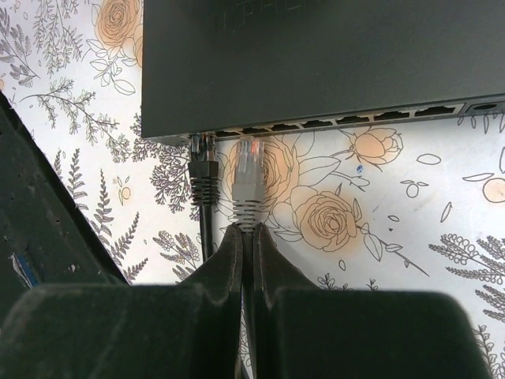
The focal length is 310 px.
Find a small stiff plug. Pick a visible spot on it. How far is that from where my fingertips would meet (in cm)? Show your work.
Where the fingertips would meet: at (249, 233), depth ≈ 14.9 cm
Small stiff plug: at (248, 189), depth ≈ 14.1 cm
Forward = object depth - fingertip depth = 14.1 - 14.9 = -0.8 cm
Right of the fingertips ≈ -0.1 cm
Down from the fingertips ≈ -2.1 cm
Straight-line distance = √(forward² + right² + down²) = √((-0.8)² + (-0.1)² + (-2.1)²) = 2.2 cm
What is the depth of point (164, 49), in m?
0.150
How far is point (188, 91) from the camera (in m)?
0.143
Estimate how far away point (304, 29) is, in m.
0.121
